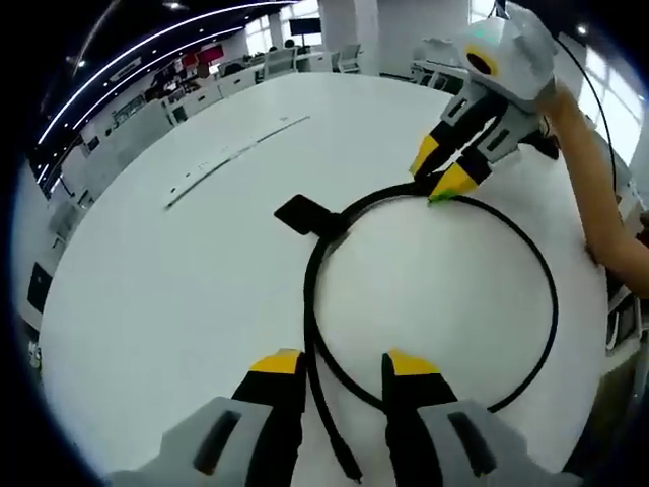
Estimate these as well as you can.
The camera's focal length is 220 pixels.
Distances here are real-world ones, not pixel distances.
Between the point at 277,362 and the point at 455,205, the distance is 205 mm.
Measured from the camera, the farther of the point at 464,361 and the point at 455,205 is the point at 455,205.
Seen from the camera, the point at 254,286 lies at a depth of 157 mm.
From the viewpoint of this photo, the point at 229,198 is 220 mm away.
